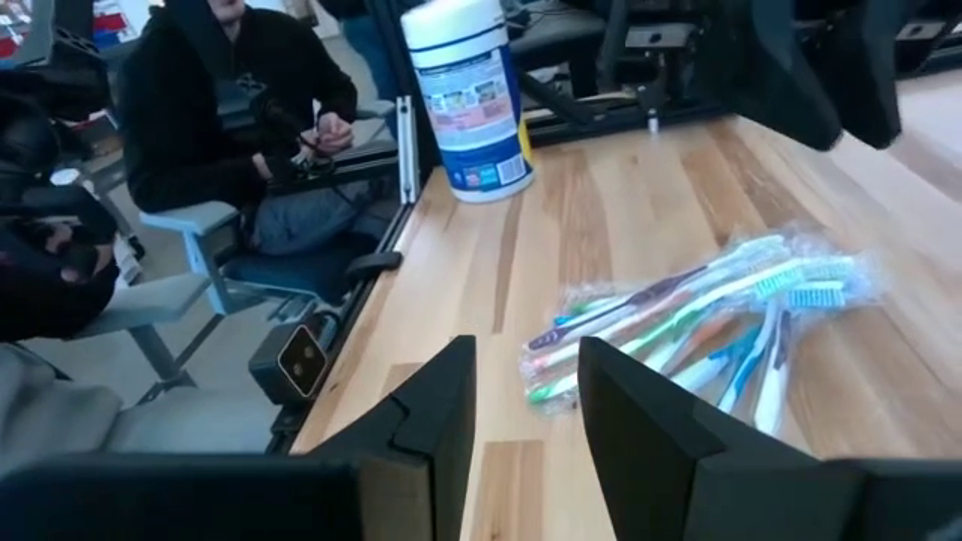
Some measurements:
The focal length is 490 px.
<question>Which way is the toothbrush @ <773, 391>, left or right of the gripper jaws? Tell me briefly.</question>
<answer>Right, as far as I can tell.</answer>
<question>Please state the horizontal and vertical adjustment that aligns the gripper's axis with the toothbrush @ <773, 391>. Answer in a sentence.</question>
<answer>You'd move 14.8 cm to the right and 9.7 cm down.</answer>
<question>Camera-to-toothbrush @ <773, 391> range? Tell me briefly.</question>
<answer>Depth: 26.4 cm.</answer>
